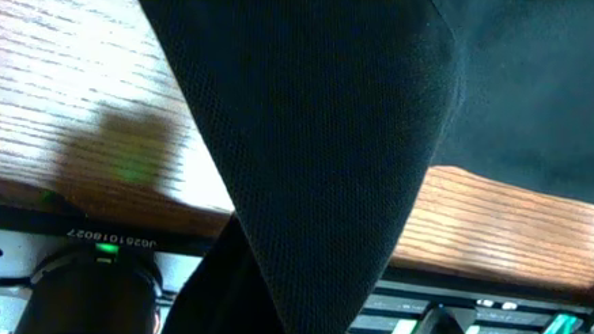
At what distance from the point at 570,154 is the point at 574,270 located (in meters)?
0.13

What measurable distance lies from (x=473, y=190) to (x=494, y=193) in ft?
0.06

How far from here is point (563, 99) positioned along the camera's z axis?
292mm

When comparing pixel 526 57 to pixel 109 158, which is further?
pixel 526 57

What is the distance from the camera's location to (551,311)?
0.36 meters

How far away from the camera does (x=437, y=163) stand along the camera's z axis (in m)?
0.29

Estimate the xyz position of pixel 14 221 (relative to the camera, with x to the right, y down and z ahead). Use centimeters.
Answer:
(-14.7, 2.9, 23.4)

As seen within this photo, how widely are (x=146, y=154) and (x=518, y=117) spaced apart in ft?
0.77

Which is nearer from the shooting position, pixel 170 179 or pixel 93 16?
pixel 93 16

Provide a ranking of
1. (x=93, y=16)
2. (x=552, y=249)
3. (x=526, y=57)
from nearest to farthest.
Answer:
(x=93, y=16) < (x=526, y=57) < (x=552, y=249)

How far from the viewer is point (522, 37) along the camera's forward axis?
0.27 metres

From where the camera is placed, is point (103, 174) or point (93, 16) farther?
point (103, 174)

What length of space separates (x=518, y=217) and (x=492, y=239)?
0.03 meters

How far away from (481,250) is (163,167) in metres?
0.25

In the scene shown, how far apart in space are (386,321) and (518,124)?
0.558ft

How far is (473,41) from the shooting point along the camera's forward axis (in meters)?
0.26

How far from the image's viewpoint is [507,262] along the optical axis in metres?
0.35

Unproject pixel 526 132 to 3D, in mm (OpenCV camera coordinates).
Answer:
(157, -24, 296)

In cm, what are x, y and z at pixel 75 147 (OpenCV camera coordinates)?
(-11.8, -1.0, 24.2)

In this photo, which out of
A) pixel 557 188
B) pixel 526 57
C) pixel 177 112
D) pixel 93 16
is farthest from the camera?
pixel 557 188

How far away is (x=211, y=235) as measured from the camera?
284mm

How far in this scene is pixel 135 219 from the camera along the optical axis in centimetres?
26.8

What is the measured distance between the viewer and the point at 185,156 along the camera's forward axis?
257 millimetres
